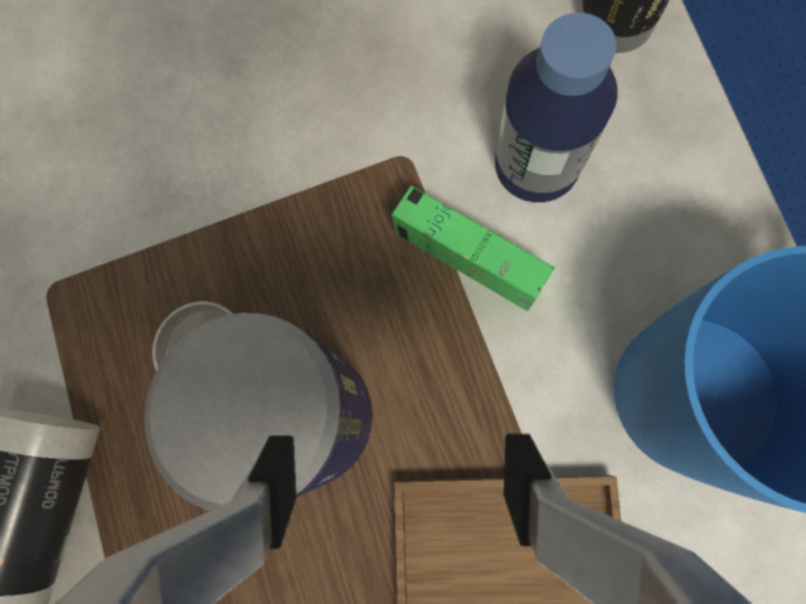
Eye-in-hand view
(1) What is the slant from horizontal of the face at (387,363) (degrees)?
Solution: 0°
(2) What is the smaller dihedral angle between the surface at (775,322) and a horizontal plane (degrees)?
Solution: 86°
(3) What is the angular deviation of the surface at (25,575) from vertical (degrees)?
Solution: 29°
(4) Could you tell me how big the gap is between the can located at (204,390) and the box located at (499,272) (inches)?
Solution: 3 inches
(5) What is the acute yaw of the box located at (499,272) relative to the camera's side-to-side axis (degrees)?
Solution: 33°
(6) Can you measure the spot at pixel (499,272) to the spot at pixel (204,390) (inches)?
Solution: 6 inches
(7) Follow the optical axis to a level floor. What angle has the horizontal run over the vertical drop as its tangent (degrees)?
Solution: 13°
